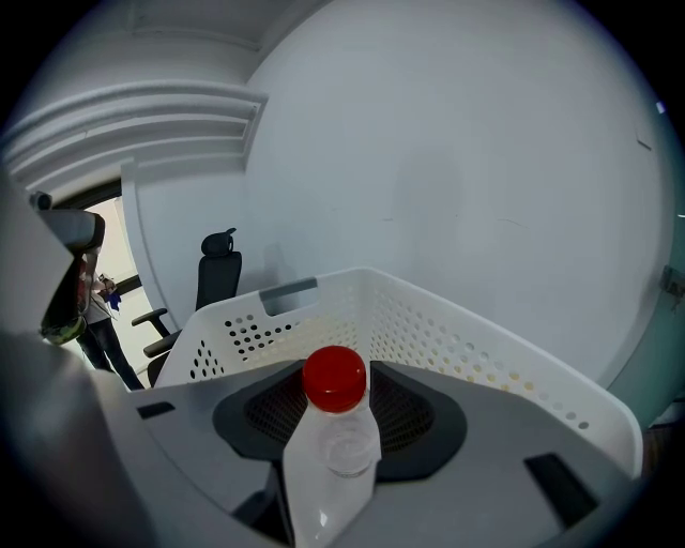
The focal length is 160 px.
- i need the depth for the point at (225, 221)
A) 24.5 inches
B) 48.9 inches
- B
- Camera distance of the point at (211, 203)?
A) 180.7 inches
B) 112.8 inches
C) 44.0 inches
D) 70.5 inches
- C
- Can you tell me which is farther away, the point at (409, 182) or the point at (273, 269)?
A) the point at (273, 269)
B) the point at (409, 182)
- A
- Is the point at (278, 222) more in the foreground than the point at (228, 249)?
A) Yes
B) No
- B
